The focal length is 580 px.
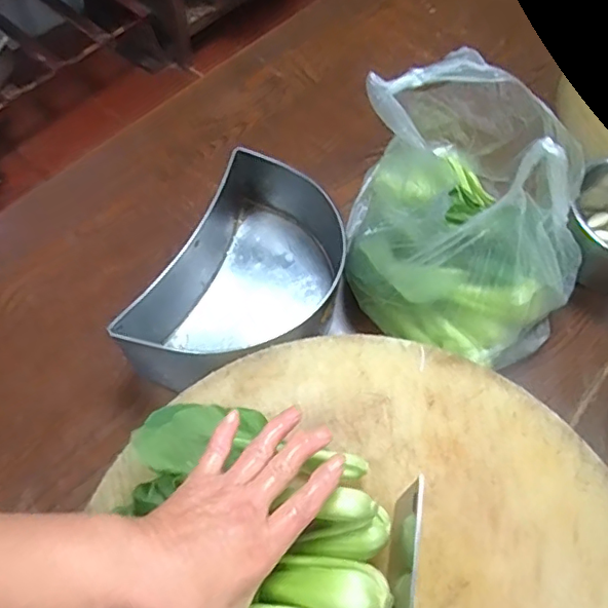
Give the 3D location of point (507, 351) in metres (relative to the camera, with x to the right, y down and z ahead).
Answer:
(0.194, 0.045, 0.552)

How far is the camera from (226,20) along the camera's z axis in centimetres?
180.6

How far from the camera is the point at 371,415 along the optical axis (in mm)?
450

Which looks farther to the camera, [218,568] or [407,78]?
[407,78]

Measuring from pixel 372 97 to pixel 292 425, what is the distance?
27.1cm

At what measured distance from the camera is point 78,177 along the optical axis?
2.173 feet

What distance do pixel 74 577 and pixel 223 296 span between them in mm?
339

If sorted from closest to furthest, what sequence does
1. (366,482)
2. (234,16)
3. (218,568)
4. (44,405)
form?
1. (218,568)
2. (366,482)
3. (44,405)
4. (234,16)

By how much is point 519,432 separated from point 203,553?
256 mm

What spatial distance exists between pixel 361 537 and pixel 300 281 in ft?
0.923

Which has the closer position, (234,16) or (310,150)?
(310,150)

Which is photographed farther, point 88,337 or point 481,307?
point 88,337

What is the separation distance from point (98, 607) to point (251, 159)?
439 mm

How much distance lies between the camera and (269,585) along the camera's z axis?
0.348 metres

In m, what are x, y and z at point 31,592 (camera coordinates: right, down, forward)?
(-0.126, 0.133, 0.268)

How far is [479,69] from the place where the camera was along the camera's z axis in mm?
494

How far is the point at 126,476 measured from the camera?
421mm

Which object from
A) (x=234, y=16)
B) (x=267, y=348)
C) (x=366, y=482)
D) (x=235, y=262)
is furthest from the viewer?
(x=234, y=16)

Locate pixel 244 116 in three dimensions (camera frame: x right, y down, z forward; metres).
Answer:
(-0.074, -0.234, 0.724)

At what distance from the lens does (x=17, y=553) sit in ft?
0.905

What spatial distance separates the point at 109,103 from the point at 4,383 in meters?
1.316

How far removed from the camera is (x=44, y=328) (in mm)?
574

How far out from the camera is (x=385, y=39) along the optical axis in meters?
0.803
